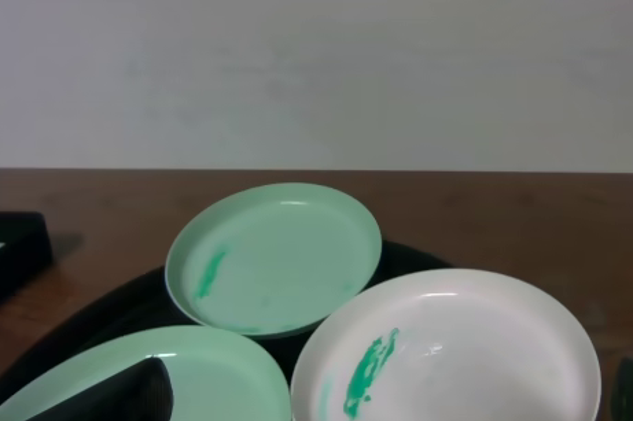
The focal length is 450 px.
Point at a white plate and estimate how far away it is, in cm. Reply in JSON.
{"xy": [459, 401], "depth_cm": 27.3}
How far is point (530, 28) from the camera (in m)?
0.51
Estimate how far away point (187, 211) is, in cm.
53.7
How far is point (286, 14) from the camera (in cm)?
53.1
